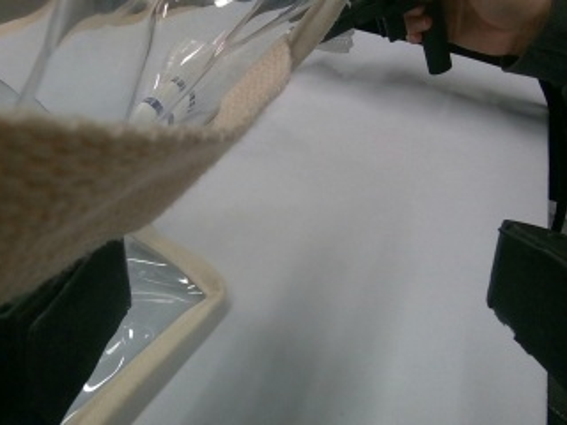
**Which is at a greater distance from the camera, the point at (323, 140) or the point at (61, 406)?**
The point at (323, 140).

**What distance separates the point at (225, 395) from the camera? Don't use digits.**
Fourteen centimetres.

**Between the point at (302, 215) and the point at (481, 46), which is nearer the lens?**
The point at (302, 215).

